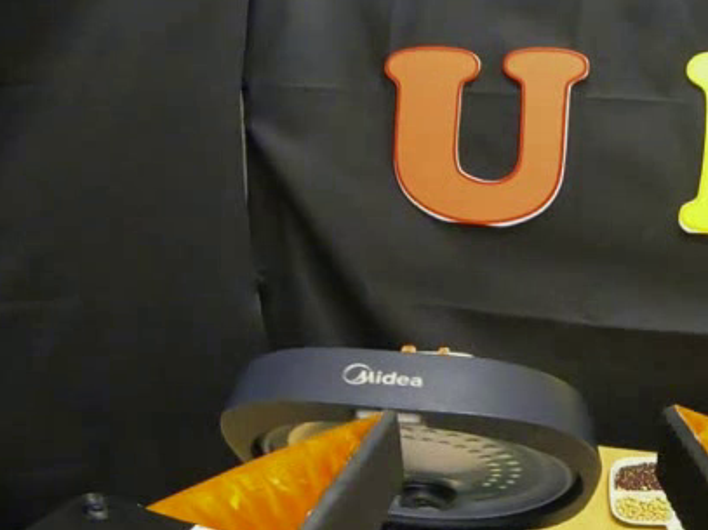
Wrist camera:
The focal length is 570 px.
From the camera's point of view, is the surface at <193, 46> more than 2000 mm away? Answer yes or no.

No.

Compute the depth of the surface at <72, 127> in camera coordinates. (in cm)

70.4 cm.

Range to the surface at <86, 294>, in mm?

768 mm.

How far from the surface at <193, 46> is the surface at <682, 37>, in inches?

29.2 in.

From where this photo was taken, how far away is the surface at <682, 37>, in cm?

58.3 cm.

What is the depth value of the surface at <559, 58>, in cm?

68.3 cm.

